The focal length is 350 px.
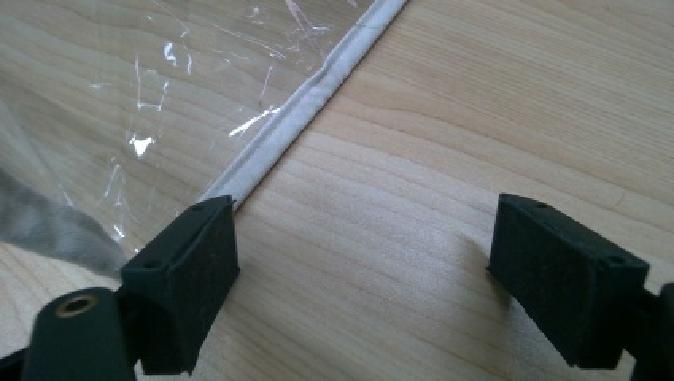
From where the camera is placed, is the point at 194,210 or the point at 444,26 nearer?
the point at 194,210

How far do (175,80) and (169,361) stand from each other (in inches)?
4.64

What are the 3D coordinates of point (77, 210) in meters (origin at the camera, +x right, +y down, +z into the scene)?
(-0.086, 0.007, 0.114)

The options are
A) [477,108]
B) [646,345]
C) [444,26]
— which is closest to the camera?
[646,345]

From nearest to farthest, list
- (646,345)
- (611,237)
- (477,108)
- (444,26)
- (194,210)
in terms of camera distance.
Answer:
(646,345) < (194,210) < (611,237) < (477,108) < (444,26)

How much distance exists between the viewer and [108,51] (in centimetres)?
15.2

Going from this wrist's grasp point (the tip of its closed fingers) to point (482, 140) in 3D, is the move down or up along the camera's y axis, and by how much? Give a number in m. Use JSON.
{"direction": "up", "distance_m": 0.025}

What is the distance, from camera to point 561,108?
0.440ft

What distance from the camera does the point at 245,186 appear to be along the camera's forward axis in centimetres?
11.7

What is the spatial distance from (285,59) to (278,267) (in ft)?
0.300

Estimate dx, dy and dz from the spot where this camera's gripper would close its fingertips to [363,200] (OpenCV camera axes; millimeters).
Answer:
(0, -3, 3)

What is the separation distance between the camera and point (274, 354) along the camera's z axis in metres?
0.092

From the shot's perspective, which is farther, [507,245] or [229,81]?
[229,81]

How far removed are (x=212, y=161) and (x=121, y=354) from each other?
0.086 m

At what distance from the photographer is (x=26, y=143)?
127 millimetres

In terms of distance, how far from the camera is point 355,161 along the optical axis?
0.403 feet

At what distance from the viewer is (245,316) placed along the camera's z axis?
0.319ft

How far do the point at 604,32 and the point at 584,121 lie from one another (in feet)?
0.192

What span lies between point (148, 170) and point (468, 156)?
0.114m

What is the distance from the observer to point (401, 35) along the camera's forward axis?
0.155 metres

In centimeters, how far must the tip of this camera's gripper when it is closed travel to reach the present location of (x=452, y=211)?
2.9

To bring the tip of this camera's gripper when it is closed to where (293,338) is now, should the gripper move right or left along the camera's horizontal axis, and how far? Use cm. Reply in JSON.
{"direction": "left", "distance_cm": 2.1}

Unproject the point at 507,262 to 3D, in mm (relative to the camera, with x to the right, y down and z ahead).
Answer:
(41, 17, 82)

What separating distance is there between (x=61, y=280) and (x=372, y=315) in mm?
92

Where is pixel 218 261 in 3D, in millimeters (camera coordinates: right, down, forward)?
(-27, 16, 78)

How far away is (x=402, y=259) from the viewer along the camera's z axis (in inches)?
4.15
